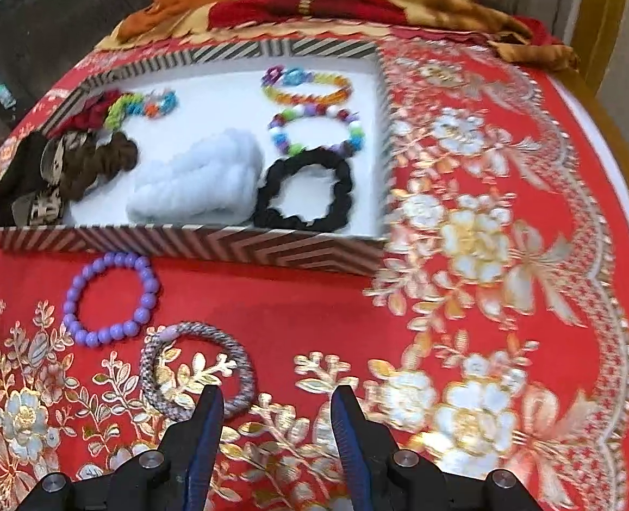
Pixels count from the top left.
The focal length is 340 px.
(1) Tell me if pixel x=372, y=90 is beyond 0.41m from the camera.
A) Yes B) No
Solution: B) No
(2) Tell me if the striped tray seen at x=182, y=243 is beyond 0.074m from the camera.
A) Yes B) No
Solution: A) Yes
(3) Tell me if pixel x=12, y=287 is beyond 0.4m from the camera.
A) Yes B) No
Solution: B) No
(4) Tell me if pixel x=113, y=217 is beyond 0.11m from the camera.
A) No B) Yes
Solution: B) Yes
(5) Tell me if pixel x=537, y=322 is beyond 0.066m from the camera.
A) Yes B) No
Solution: A) Yes
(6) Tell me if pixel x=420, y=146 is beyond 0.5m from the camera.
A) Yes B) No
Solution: B) No
